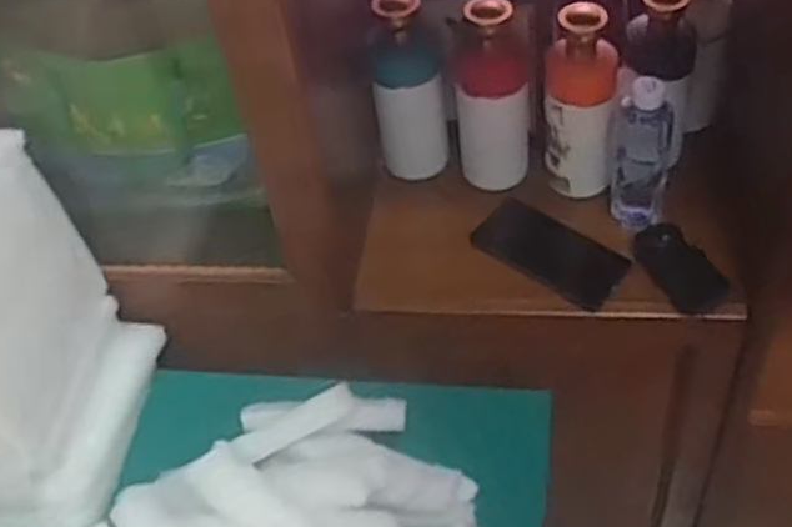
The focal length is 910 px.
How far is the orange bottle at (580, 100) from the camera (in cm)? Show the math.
Endpoints: (580, 1), (580, 198)
Real size ≈ 21.0 cm
Size in the image = 198 − 1 = 197 px
Distance from the camera = focal length × real size / size in the image = 910 × 21.0 / 197 = 97.0 cm
